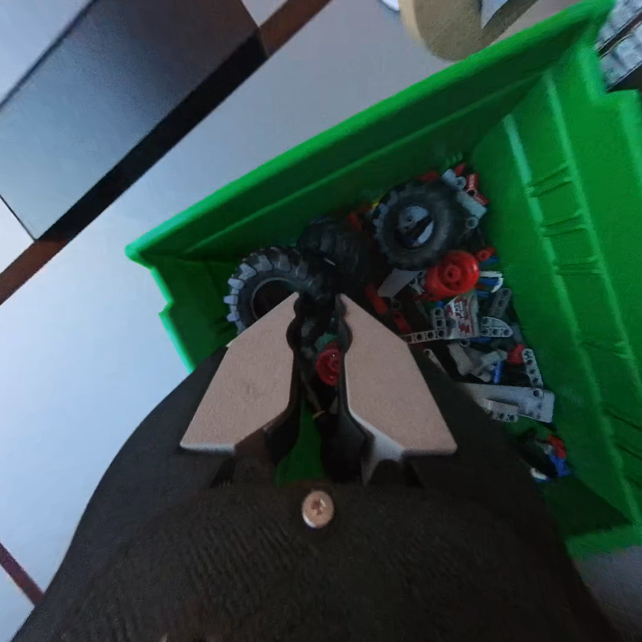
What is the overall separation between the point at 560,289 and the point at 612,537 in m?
0.173

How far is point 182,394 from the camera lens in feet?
0.253

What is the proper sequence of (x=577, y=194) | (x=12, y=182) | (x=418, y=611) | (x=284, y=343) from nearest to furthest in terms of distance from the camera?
(x=418, y=611)
(x=284, y=343)
(x=577, y=194)
(x=12, y=182)

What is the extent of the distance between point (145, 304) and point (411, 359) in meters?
0.241

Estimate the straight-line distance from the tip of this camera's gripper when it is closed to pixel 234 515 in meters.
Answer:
0.116

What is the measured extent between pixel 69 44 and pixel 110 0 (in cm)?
4.6

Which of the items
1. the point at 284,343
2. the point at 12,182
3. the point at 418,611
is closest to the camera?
the point at 418,611

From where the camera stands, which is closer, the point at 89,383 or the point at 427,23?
the point at 427,23

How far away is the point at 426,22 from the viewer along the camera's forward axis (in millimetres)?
112

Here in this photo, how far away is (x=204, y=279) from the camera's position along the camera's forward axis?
0.168 metres

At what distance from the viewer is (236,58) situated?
0.656 ft

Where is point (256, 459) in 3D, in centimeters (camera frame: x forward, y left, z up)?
(6.1, 1.4, -3.1)

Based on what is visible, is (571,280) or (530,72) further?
(571,280)

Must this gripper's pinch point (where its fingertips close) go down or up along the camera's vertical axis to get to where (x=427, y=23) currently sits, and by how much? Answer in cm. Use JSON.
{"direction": "up", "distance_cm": 11.0}

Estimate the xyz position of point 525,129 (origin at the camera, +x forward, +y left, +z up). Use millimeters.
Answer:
(138, -105, 98)

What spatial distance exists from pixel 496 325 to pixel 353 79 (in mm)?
209

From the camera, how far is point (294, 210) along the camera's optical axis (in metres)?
0.157

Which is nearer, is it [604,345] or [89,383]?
[604,345]

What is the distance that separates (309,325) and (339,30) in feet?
0.697

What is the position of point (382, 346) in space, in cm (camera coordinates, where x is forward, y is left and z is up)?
(9.5, -2.2, -0.9)

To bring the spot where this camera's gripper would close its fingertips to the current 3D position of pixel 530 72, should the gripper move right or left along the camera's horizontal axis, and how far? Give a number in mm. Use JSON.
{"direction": "right", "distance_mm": 90}

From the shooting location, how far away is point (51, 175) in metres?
0.228

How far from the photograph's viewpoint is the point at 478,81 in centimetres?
10.6

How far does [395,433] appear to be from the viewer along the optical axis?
0.220ft

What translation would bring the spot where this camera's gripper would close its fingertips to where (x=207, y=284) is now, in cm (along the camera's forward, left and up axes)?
(1.6, 7.1, 0.8)

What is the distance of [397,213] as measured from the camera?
180 mm

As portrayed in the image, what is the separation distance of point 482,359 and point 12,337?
42.1 centimetres
